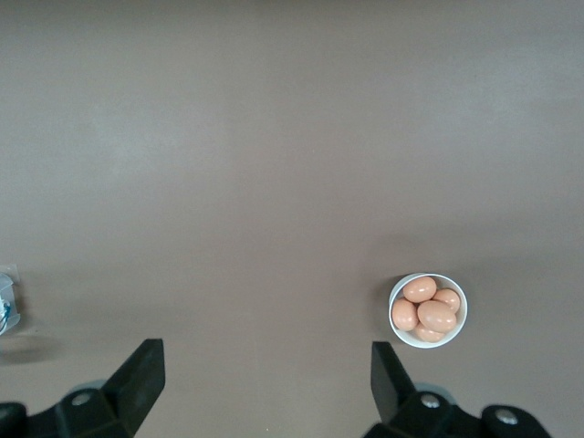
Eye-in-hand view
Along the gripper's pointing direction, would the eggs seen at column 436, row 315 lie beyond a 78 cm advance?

No

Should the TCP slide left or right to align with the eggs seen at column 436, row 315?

It's right for the eggs seen at column 436, row 315.

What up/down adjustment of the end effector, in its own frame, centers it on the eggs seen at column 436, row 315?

Move the gripper 11.6 cm down.

